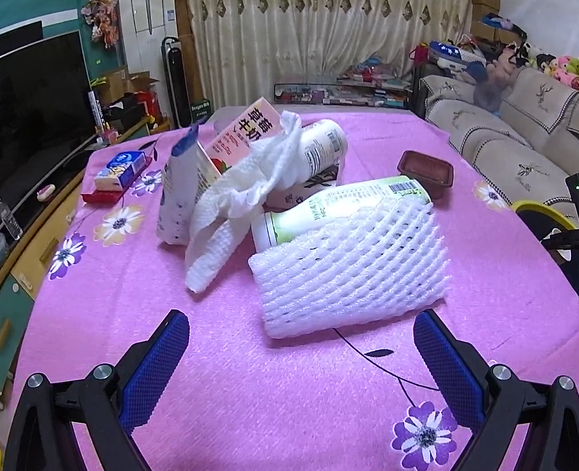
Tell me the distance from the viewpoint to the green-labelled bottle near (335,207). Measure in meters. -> 0.213 meters
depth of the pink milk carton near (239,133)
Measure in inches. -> 10.2 inches
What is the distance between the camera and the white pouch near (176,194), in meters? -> 0.203 meters
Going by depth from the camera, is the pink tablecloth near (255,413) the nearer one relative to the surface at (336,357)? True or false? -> True
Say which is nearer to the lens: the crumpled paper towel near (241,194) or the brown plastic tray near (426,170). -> The crumpled paper towel
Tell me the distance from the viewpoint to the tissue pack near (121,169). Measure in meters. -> 0.324 meters
